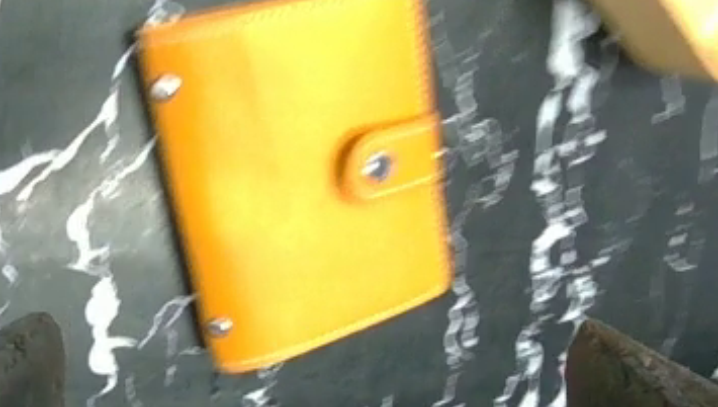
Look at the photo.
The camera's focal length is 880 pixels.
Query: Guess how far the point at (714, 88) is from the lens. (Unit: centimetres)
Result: Close to 36.3 centimetres.
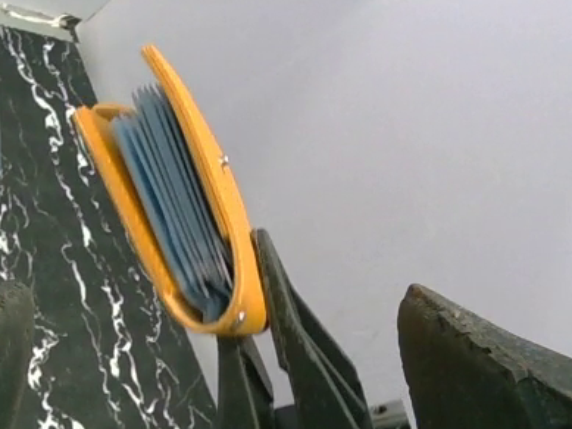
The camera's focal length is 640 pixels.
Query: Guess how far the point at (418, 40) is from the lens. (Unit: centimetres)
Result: Close to 69.4 centimetres.
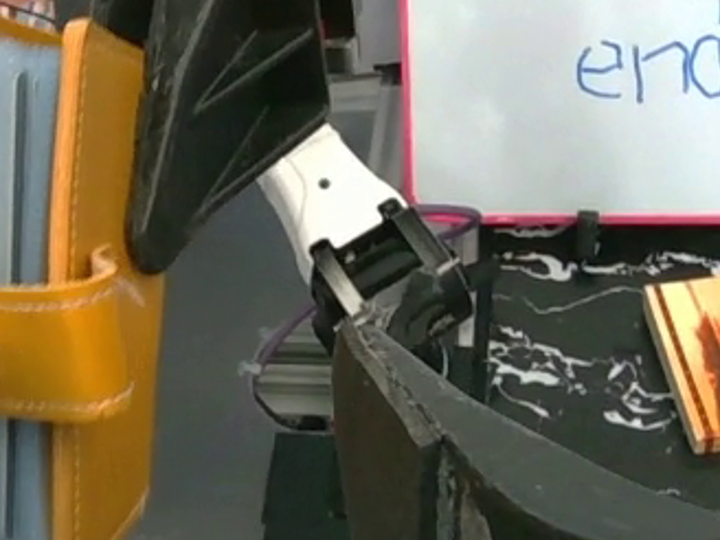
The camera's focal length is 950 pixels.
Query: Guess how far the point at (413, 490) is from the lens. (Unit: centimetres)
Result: Close to 9.6 centimetres.
